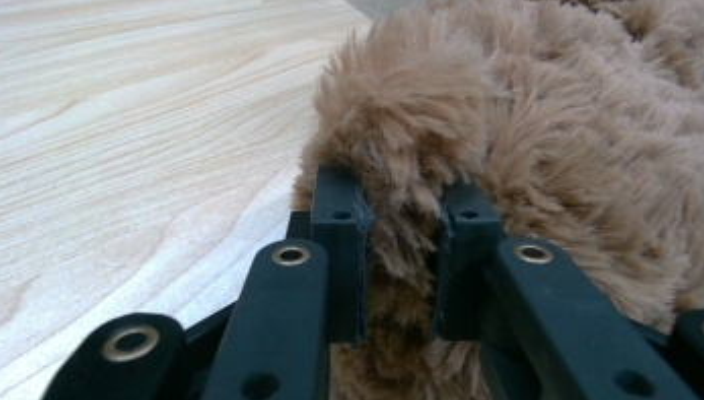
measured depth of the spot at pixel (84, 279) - 163 mm
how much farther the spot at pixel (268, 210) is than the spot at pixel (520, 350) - 125 mm
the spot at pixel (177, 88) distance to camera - 250 mm
